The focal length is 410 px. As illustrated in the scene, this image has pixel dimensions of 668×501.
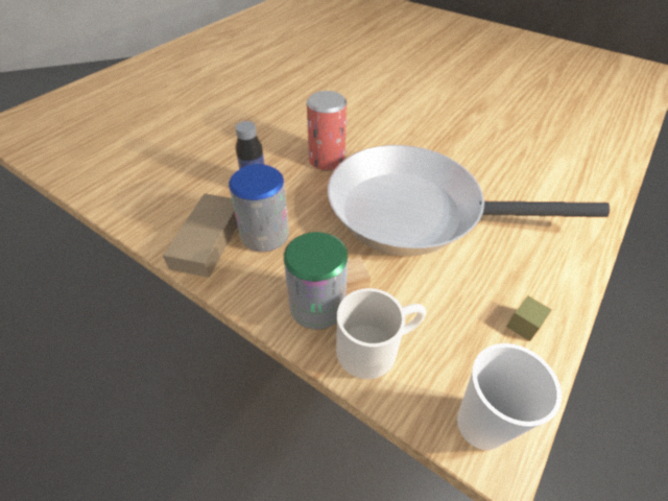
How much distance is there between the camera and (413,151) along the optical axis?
720 millimetres

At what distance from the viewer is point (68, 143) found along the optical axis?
31.13 inches

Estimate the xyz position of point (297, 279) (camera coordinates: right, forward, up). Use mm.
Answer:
(-40, 455, -31)

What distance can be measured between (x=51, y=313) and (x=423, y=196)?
4.499ft

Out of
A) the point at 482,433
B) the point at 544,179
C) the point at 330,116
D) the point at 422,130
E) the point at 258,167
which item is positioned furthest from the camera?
the point at 422,130

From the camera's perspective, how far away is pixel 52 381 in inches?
49.87

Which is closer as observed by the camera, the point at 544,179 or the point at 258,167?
the point at 258,167

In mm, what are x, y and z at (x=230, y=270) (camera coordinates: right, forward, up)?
(-148, 592, -29)

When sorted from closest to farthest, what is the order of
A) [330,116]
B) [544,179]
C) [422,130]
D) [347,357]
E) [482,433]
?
[482,433], [347,357], [330,116], [544,179], [422,130]

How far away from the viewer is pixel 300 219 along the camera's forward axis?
2.172 ft

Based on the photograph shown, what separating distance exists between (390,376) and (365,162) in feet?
1.233

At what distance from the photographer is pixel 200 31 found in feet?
3.743

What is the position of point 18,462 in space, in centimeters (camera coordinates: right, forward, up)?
(-85.0, 111.6, -57.2)

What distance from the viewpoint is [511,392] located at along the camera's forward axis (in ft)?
1.418

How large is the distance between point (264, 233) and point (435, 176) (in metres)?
0.321

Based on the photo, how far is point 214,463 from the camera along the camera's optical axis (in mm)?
1120

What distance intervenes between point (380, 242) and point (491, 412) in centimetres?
26.9

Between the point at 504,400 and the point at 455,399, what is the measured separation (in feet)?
0.175

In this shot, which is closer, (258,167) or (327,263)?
(327,263)

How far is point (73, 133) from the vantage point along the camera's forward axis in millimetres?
814

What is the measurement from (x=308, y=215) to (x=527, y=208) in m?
0.331

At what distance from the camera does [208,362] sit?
131.3cm
